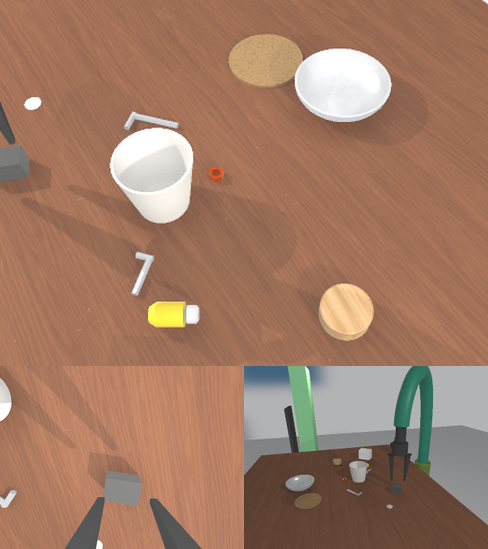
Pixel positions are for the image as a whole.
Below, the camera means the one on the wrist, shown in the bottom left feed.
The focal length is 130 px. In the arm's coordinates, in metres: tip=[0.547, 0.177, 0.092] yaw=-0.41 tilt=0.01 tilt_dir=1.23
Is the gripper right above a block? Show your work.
Block: pixel (122, 488)
Going straight down, the gripper lands at: (126, 490)
Offset right in the picture ≈ -0.005 m
Offset up in the picture ≈ 0.002 m
Picture right, in the arm's axes = (cos(yaw), sin(yaw)) = (cos(-0.41), sin(-0.41)) = (0.917, -0.399)
Picture up, in the arm's axes = (-sin(yaw), cos(yaw)) = (0.399, 0.917)
Move = offset right · picture right + offset up · picture up = -0.005 · (0.917, -0.399) + 0.002 · (0.399, 0.917) = (-0.004, 0.004) m
Target = tip + move = (0.547, 0.177) + (-0.004, 0.004) = (0.543, 0.181) m
Distance to move = √((-0.004)² + 0.004²) = 0.006 m
Lined up (within 0.02 m)? 0.006 < 0.02, so yes
